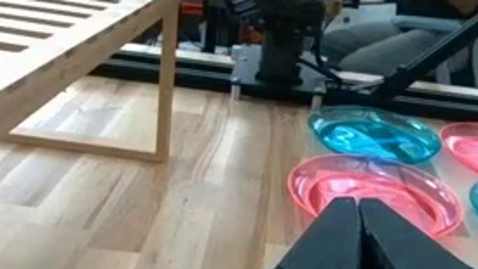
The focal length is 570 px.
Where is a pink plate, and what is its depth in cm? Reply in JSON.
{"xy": [328, 175], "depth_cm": 56.3}
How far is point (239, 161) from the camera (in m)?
0.572
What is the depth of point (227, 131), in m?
0.640
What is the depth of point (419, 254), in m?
0.079
